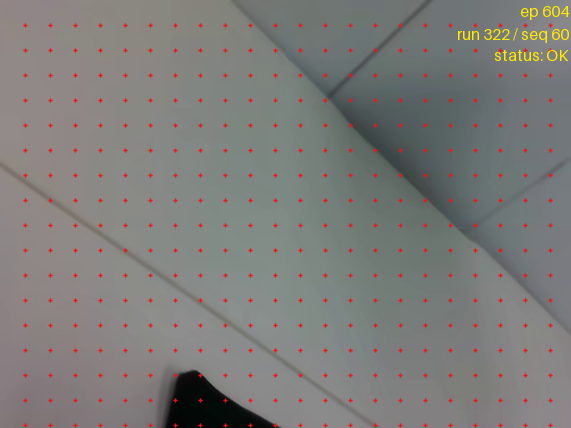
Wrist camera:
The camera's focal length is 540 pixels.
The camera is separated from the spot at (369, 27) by 775 mm.
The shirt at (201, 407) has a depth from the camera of 270 mm.
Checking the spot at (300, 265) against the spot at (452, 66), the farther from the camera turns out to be the spot at (452, 66).
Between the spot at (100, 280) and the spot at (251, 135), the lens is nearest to the spot at (100, 280).
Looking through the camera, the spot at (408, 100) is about 821 mm away.
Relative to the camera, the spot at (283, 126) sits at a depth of 621 mm.
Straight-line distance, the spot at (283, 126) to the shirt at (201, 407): 405 mm.
